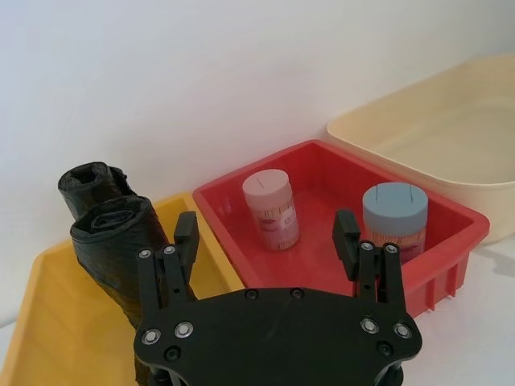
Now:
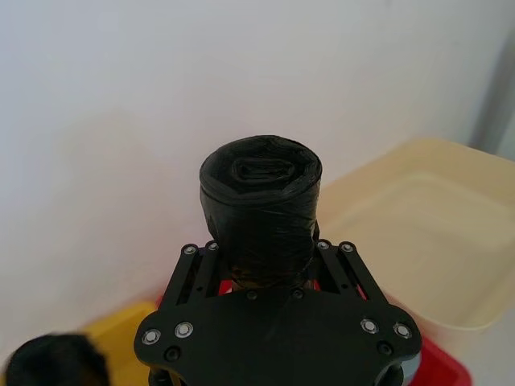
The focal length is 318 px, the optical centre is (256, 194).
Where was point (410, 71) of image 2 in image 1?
out of view
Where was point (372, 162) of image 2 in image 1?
[417, 90]
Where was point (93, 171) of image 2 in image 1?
[132, 68]
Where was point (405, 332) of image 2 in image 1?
on the gripper
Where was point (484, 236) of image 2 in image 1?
out of view
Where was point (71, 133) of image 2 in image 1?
[113, 34]
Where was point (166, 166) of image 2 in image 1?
[191, 71]
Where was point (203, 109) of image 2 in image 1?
[219, 21]
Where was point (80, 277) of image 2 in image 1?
[129, 161]
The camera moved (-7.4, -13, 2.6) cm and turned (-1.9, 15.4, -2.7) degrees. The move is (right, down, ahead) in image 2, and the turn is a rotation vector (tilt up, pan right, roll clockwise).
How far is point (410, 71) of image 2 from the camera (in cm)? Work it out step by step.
Match in image 1: out of view, so can't triangulate
Depth ≈ 51.3 cm
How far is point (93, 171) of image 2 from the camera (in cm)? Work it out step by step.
Match in image 1: (132, 68)
Lens distortion: small
Corrected for the turn = (132, 68) rotated by (1.9, -15.4, 2.7) degrees = (24, 25)
Shift in y = 25 - 171 = -146 px
Pixels from centre = 25 - 194 = -169 px
Depth = (focal length * move down - pixels from centre * move ahead) / shift = (318 * (-13) - (-169) * 2.6) / (-146) = (-4134 - (-439.4)) / (-146) = -3694.6 / (-146) = 25.3 cm
